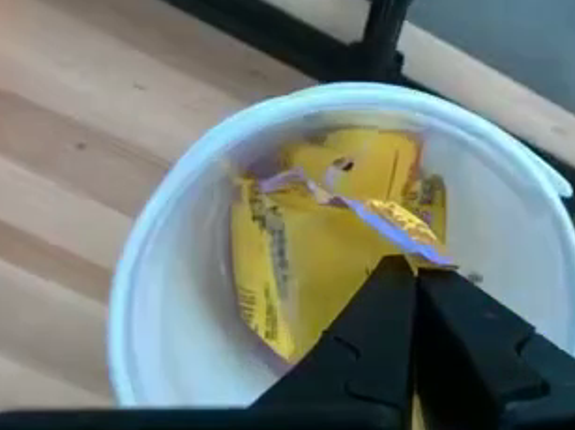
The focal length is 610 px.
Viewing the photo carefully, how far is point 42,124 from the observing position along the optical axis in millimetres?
288

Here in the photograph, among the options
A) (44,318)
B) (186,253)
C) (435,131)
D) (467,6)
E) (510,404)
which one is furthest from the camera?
(467,6)

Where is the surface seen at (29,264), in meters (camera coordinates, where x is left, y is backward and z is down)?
(0.119, -0.301, 0.023)

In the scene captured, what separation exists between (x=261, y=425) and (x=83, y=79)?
0.274 meters

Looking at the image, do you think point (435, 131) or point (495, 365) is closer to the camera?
point (495, 365)

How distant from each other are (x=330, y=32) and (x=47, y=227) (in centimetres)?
15.9

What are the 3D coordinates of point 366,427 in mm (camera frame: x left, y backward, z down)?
(-5, -35, 12)

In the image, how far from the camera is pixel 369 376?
0.064m

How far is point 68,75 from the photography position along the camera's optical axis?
0.931 feet

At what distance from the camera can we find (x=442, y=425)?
0.270 ft

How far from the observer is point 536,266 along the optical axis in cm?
19.9

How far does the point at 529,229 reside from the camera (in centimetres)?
19.6

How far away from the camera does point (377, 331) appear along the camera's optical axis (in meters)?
0.075

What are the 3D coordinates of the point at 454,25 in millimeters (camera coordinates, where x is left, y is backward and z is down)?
(-314, -1095, -357)

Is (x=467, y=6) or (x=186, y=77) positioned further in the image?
(x=467, y=6)

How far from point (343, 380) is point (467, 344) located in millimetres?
17

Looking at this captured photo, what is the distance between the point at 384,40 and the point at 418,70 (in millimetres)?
42

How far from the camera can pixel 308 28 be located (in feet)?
0.864

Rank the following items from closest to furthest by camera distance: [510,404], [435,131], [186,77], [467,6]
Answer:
[510,404]
[435,131]
[186,77]
[467,6]

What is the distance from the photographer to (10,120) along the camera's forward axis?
0.288 m

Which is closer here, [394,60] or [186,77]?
[394,60]

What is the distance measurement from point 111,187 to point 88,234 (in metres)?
0.025

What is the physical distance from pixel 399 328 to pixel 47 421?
0.048 m
